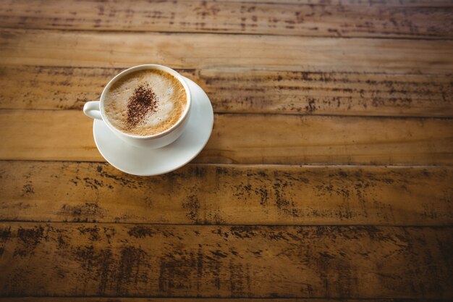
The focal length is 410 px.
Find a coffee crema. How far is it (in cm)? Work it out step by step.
Location: (145, 102)
Edges: (104, 110), (185, 95)
Span in pixels = √((185 - 104)² + (110 - 95)²) = 82 px
Actual span ≈ 9.9 cm
Distance = focal length × actual span / span in pixels = 410 × 9.9 / 82 = 49.5 cm
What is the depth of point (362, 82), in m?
0.58
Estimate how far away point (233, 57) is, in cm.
59.3
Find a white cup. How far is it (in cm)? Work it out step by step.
Location: (138, 139)
Edges: (85, 104), (187, 119)
Span in pixels = √((187 - 85)² + (119 - 104)²) = 103 px
Actual span ≈ 11.8 cm
Distance = focal length × actual span / span in pixels = 410 × 11.8 / 103 = 47.0 cm
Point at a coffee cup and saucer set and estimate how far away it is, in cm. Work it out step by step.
Location: (157, 144)
Edges: (96, 144), (212, 119)
Span in pixels = √((212 - 96)² + (144 - 119)²) = 119 px
Actual span ≈ 13.9 cm
Distance = focal length × actual span / span in pixels = 410 × 13.9 / 119 = 47.9 cm
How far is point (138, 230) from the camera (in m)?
0.48
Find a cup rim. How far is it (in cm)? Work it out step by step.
Location: (143, 68)
Edges: (99, 103), (191, 95)
Span in pixels = √((191 - 99)² + (103 - 95)²) = 92 px
Actual span ≈ 11.4 cm
Distance = focal length × actual span / span in pixels = 410 × 11.4 / 92 = 50.8 cm
